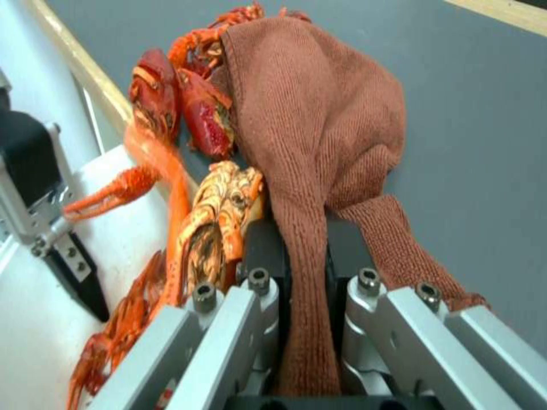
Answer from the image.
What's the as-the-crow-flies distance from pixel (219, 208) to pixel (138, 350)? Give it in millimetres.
approx. 54 mm
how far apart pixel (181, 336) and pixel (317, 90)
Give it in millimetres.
approx. 101 mm
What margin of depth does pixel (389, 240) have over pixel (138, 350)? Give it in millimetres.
approx. 62 mm
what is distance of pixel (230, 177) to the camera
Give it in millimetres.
approx. 123 mm
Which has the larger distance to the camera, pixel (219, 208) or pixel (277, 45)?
pixel (277, 45)
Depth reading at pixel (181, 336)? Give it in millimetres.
approx. 72 mm
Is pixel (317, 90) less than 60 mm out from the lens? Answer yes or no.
no
